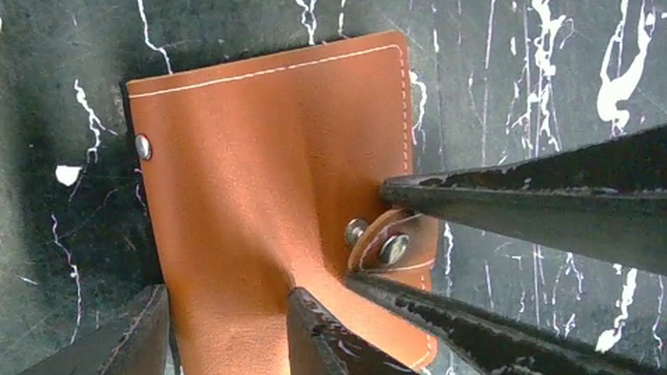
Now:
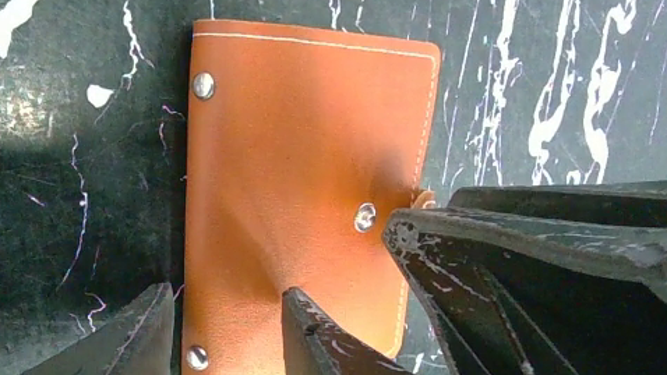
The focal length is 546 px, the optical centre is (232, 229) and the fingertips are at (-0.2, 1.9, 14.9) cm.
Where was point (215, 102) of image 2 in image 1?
[160, 160]
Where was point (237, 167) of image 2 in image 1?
[204, 217]
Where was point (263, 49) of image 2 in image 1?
[196, 97]
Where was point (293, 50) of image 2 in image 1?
[230, 89]
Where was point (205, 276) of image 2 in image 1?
[199, 324]
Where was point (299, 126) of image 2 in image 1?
[257, 161]
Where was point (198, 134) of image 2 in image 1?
[154, 194]
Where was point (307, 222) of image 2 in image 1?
[291, 256]
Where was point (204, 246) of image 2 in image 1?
[194, 300]
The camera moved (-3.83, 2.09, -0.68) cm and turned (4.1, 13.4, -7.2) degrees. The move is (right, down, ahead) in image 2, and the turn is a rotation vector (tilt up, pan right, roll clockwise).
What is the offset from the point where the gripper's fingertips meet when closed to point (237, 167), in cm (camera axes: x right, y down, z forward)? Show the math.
Same point in image 1: (204, 217)
Lens distortion: small
Without the rotation = (204, 217) rotated by (-4.1, -13.4, 7.2) degrees = (72, 245)
Parallax in x = 72 − 237 = -165 px
Pixels from centre = 72 − 232 = -160 px
Depth = (focal length × move right − pixels from centre × move ahead) / parallax = (546 × (-3.83) − (-160) × (-0.68)) / (-165) = (-2091.18 − 108.8) / (-165) = -2199.98 / (-165) = 13.3 cm
Right of the camera = (x − centre x) × depth / focal length = (237 − 232) × 13.3 / 546 = 0.1 cm
Down from the camera = (y − centre y) × depth / focal length = (167 − 229) × 13.3 / 546 = -1.5 cm
From the fingertips = (right, down, depth) − fingertips = (0.1, -1.5, 13.3) − (-0.2, 1.9, 14.9) = (0.3, -3.4, -1.6) cm
Is that point where the fingertips would close? no
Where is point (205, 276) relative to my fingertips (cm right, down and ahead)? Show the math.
Same point in image 1: (199, 324)
Lens distortion: small
Without the rotation = (199, 324) rotated by (-4.1, -13.4, 7.2) degrees = (50, 357)
Parallax in x = 50 − 205 = -155 px
Pixels from centre = 50 − 232 = -182 px
Depth = (focal length × move right − pixels from centre × move ahead) / parallax = (546 × (-3.83) − (-182) × (-0.68)) / (-155) = (-2091.18 − 123.76) / (-155) = -2214.94 / (-155) = 14.3 cm
Right of the camera = (x − centre x) × depth / focal length = (205 − 232) × 14.3 / 546 = -0.7 cm
Down from the camera = (y − centre y) × depth / focal length = (276 − 229) × 14.3 / 546 = 1.2 cm
From the fingertips = (right, down, depth) − fingertips = (-0.7, 1.2, 14.3) − (-0.2, 1.9, 14.9) = (-0.5, -0.7, -0.6) cm
Is that point where the fingertips would close? yes
